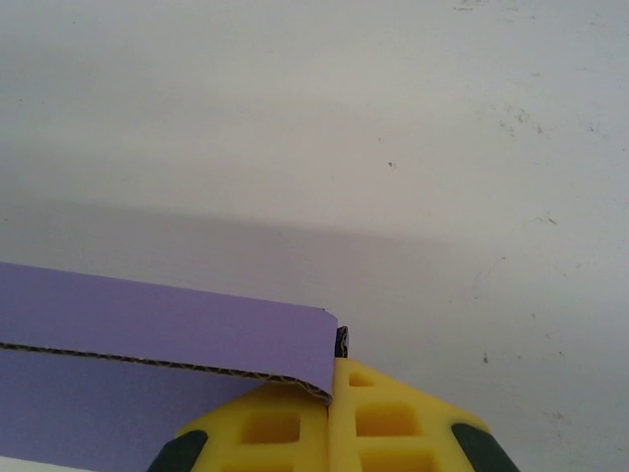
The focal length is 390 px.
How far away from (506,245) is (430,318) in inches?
2.56

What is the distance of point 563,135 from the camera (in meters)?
0.26

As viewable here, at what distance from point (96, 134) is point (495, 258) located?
0.27 m

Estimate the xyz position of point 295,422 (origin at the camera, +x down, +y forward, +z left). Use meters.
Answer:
(0.034, 0.070, 0.003)

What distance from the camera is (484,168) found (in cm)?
24.7

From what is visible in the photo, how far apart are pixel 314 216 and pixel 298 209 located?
1.1 centimetres

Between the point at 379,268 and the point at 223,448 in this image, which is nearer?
the point at 223,448

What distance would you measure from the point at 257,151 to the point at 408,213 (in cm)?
10.4

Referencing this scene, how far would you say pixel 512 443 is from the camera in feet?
0.59

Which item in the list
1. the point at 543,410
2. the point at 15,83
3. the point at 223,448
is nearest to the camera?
the point at 223,448

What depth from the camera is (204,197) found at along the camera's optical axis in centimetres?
23.9

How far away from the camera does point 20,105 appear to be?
10.66 inches

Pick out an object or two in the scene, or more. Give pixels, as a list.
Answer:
- box (166, 320)

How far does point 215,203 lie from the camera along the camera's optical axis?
9.33 inches

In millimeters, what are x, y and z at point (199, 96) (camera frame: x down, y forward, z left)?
(-98, 273, 81)

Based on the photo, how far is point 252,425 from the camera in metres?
0.07

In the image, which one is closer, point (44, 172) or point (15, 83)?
point (44, 172)

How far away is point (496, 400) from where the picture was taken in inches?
7.44
